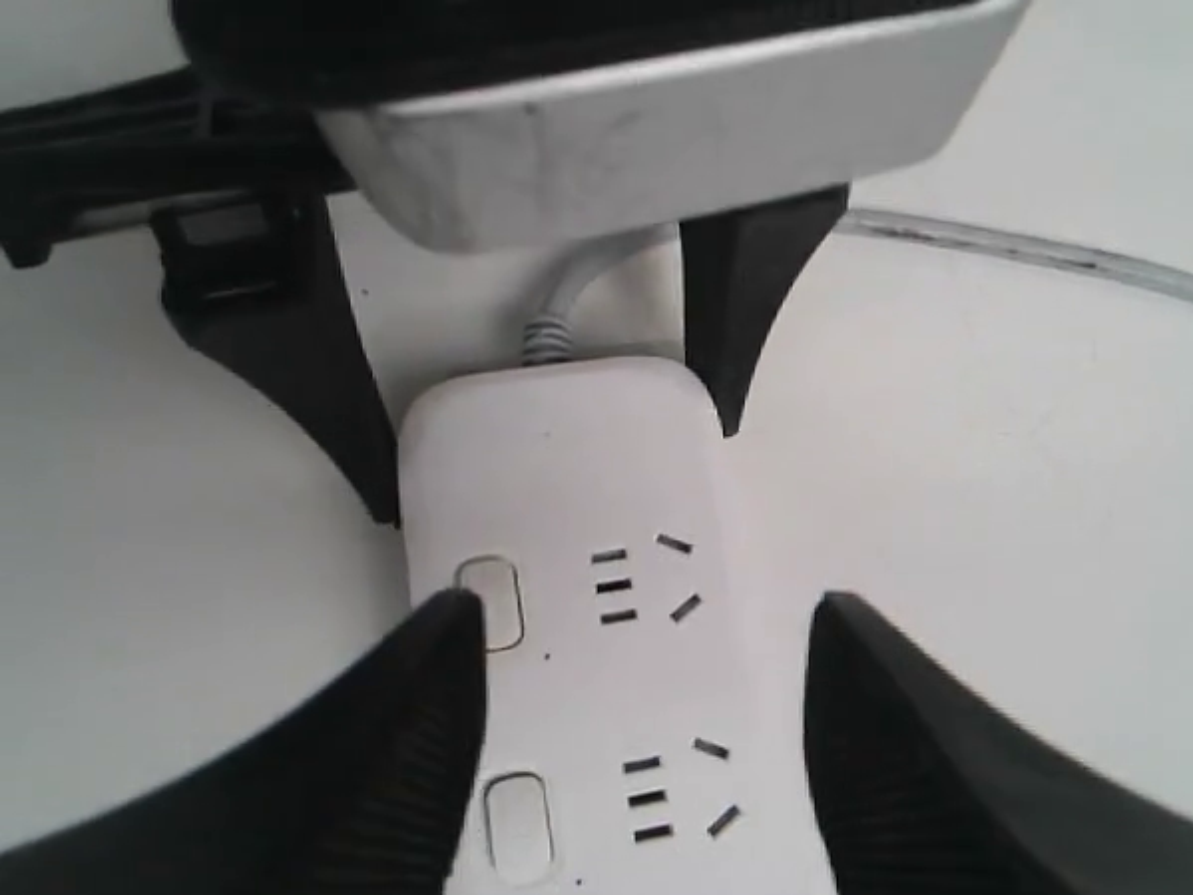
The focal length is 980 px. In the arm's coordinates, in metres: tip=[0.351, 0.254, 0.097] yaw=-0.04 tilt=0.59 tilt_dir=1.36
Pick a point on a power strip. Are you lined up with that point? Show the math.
Power strip: at (640, 818)
Spot straight below the gripper: (588, 694)
Error right in the image ≈ 0.011 m
Error up in the image ≈ -0.023 m
Image right, in the arm's axes = (cos(yaw), sin(yaw)) = (cos(-0.04), sin(-0.04)) = (0.999, -0.040)
Image up, in the arm's axes = (-sin(yaw), cos(yaw)) = (0.040, 0.999)
Move = error right × image right + error up × image up = 0.011 × (0.999, -0.040) + (-0.023) × (0.040, 0.999) = (0.010, -0.023) m
Target = tip + move = (0.351, 0.254) + (0.010, -0.023) = (0.361, 0.231) m
Distance to move = √(0.010² + (-0.023)²) = 0.025 m
Lined up (within 0.02 m)? 0.025 ≥ 0.02, so no
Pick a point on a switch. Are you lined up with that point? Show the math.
Switch: at (488, 577)
Spot straight below the gripper: (588, 694)
Error right in the image ≈ -0.020 m
Error up in the image ≈ 0.022 m
Image right, in the arm's axes = (cos(yaw), sin(yaw)) = (cos(-0.04), sin(-0.04)) = (0.999, -0.040)
Image up, in the arm's axes = (-sin(yaw), cos(yaw)) = (0.040, 0.999)
Move = error right × image right + error up × image up = -0.020 × (0.999, -0.040) + 0.022 × (0.040, 0.999) = (-0.019, 0.023) m
Target = tip + move = (0.351, 0.254) + (-0.019, 0.023) = (0.332, 0.277) m
Distance to move = √((-0.019)² + 0.023²) = 0.030 m
Lined up (within 0.02 m)? 0.030 ≥ 0.02, so no
